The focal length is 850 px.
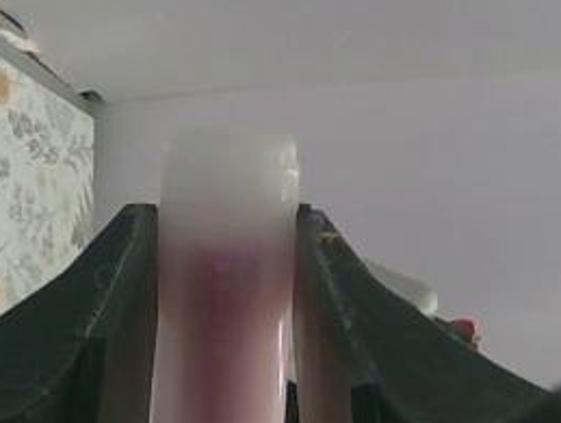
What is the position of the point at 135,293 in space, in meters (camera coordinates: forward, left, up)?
(0.108, 0.018, -0.010)

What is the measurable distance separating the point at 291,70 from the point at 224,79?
75 millimetres

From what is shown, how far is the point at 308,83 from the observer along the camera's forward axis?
893mm

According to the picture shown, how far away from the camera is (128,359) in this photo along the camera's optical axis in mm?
101

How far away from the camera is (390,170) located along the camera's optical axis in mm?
877

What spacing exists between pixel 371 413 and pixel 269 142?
0.077m

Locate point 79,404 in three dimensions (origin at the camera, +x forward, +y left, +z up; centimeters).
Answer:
(7.3, 1.7, -1.6)

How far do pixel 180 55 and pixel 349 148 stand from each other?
203 millimetres

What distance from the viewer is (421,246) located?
0.862 m

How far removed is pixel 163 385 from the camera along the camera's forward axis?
0.147 m

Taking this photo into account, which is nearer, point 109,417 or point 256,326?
point 109,417

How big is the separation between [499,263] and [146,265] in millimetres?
767

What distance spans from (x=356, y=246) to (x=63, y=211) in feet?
0.957

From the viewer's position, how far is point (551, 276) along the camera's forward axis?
0.842m

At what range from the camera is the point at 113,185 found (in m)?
0.909

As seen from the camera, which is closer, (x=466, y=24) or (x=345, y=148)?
(x=466, y=24)

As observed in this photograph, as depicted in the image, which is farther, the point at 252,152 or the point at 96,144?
the point at 96,144

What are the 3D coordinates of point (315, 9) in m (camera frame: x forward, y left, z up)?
(0.703, -0.029, 0.169)

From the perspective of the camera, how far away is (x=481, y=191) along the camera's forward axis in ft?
2.822

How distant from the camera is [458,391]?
7.5 cm

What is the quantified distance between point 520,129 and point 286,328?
0.761 m

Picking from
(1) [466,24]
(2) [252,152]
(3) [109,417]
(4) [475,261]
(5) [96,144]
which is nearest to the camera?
(3) [109,417]

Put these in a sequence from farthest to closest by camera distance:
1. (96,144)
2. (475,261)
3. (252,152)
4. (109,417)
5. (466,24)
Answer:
(96,144) → (475,261) → (466,24) → (252,152) → (109,417)
